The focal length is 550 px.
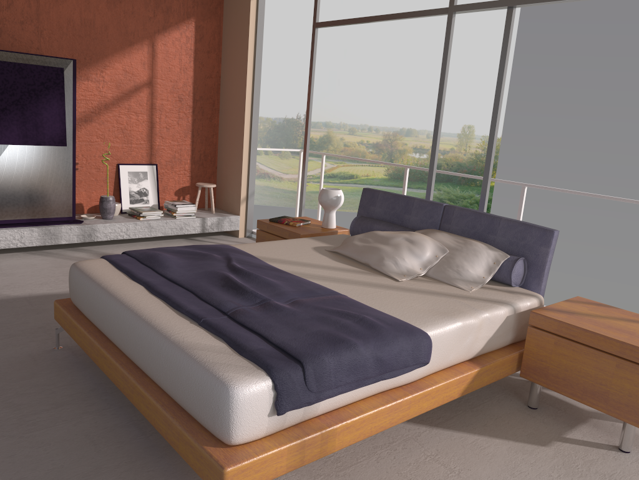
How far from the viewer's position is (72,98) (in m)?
5.34

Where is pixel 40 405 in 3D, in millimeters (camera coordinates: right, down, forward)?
(-1380, 816, 2735)

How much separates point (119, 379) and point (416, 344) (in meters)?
1.37

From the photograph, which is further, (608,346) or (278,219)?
(278,219)

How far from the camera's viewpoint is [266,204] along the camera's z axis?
23.7 m

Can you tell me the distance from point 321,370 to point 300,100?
21.6 meters

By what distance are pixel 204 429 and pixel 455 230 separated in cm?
241

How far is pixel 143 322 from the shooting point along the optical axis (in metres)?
2.45

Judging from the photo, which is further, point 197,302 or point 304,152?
point 304,152

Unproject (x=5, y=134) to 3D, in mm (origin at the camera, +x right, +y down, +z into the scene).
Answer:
(-2840, -956, 5003)

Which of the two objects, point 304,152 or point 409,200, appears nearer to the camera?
point 409,200

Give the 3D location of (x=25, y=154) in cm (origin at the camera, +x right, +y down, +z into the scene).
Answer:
(-273, -80, 514)

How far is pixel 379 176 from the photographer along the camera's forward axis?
23523 millimetres

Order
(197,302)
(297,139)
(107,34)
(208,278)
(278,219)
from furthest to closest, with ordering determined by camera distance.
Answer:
(297,139), (107,34), (278,219), (208,278), (197,302)

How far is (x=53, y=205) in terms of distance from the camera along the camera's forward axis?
17.6ft

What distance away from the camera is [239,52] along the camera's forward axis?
252 inches

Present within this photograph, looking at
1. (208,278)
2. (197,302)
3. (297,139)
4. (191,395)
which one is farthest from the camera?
(297,139)

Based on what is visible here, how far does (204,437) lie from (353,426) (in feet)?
1.99

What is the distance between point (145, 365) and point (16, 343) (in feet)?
4.82

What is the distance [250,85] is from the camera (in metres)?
6.37

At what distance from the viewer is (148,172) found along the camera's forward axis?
638 cm

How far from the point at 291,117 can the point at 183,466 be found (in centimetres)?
2147

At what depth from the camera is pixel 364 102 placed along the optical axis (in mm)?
22863
